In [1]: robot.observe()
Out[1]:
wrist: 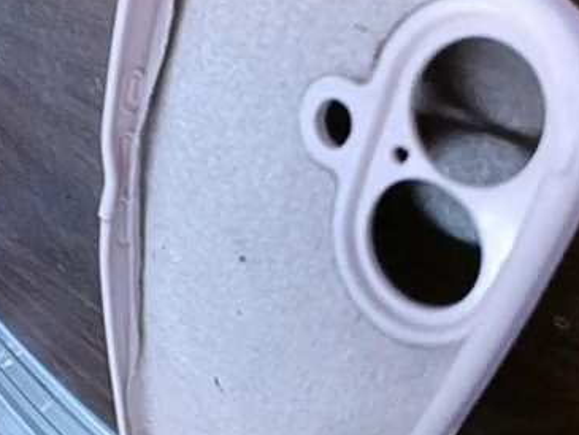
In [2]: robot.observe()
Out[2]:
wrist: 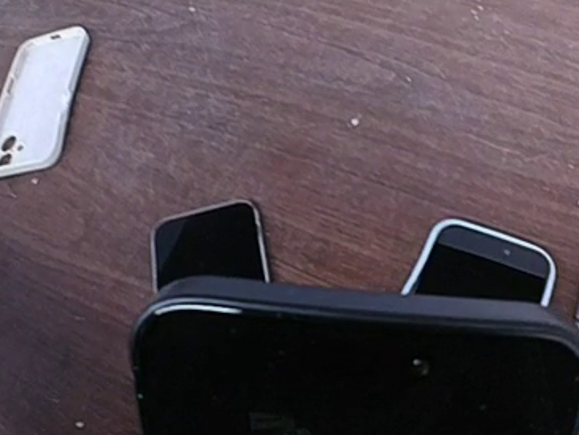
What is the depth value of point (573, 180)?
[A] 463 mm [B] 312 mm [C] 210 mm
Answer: B
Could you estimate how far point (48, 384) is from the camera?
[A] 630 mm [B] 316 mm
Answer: B
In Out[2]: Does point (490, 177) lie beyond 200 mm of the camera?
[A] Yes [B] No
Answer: A
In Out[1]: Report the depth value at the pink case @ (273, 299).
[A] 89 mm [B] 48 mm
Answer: A
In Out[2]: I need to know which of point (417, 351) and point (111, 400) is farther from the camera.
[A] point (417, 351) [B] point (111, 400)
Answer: B
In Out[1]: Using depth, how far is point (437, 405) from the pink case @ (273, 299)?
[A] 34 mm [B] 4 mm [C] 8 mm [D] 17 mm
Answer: A
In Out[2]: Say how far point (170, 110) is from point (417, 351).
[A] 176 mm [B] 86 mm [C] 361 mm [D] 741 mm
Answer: C
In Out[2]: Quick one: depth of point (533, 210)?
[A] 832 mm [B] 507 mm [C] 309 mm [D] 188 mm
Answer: C
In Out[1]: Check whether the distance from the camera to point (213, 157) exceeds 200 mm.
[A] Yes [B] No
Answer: B
